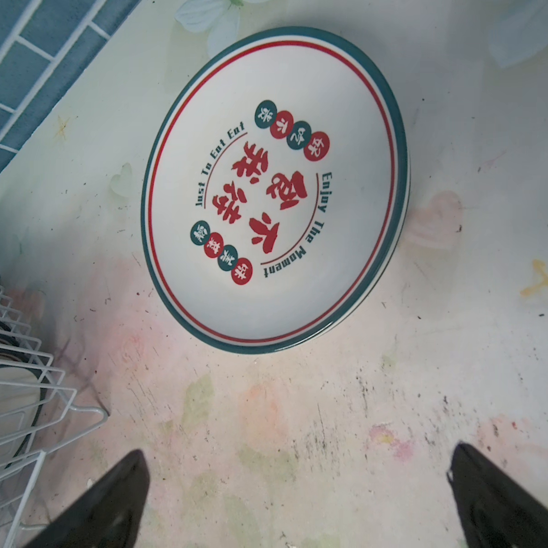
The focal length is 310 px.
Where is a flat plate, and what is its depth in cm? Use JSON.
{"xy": [277, 189], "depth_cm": 21.6}
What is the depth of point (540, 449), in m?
0.16
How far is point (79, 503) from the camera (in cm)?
7.0
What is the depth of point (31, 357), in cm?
33.6
